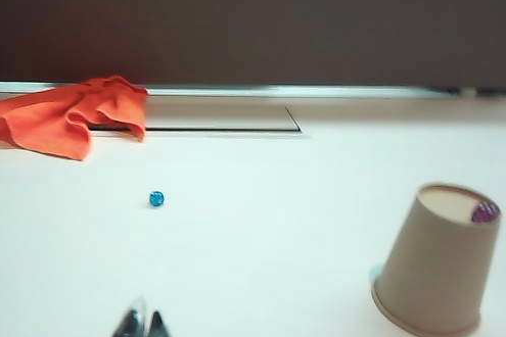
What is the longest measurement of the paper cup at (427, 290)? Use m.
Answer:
approx. 0.109m
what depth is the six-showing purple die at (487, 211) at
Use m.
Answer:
approx. 0.303m
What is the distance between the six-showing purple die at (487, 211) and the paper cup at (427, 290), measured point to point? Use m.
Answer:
approx. 0.066m
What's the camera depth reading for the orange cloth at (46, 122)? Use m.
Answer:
approx. 0.603m
